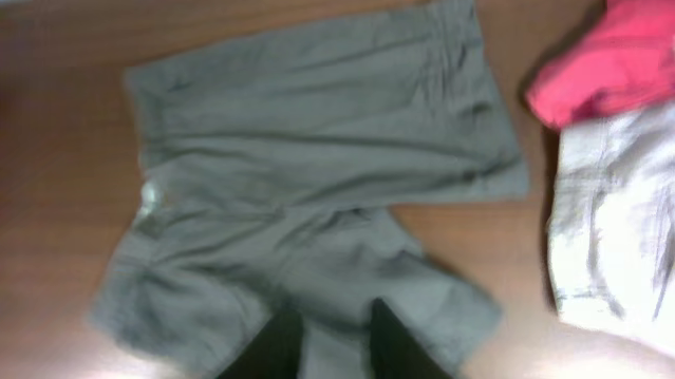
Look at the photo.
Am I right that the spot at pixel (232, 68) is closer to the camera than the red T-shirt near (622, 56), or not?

Nope

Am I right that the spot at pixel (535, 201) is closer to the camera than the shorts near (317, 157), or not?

Yep

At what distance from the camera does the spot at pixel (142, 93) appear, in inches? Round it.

Roughly 21 in

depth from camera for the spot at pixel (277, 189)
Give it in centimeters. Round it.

Roughly 48 cm

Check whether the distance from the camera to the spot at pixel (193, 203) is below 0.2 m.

Nope

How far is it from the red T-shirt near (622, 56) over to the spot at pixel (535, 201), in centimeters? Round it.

Roughly 18 cm

